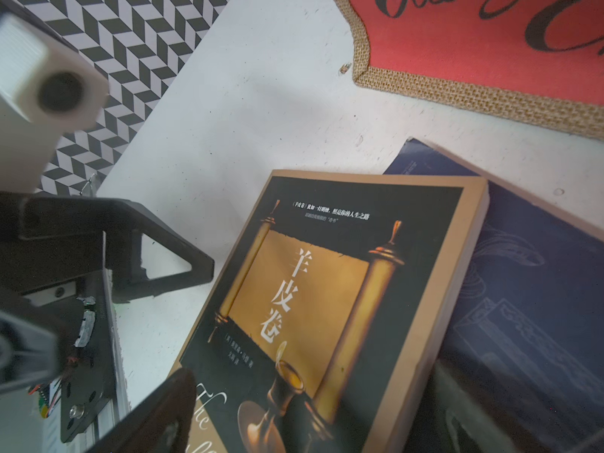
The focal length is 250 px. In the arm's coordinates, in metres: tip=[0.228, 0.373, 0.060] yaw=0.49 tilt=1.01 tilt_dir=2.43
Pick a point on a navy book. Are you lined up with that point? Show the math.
Navy book: at (542, 313)
Spot straight below the gripper: (301, 378)
Error right in the image ≈ 0.082 m
Error up in the image ≈ 0.021 m
Image right, in the arm's axes = (cos(yaw), sin(yaw)) = (cos(0.49), sin(0.49)) = (0.882, 0.471)
Image up, in the arm's axes = (-sin(yaw), cos(yaw)) = (-0.471, 0.882)
Move = error right * image right + error up * image up = 0.082 * (0.882, 0.471) + 0.021 * (-0.471, 0.882) = (0.062, 0.057) m
Goal = tip + move = (0.228, 0.373) + (0.062, 0.057) = (0.290, 0.430) m
Length of the move = sqrt(0.062^2 + 0.057^2) = 0.084 m
Lined up (within 0.02 m)? 0.084 >= 0.02, so no
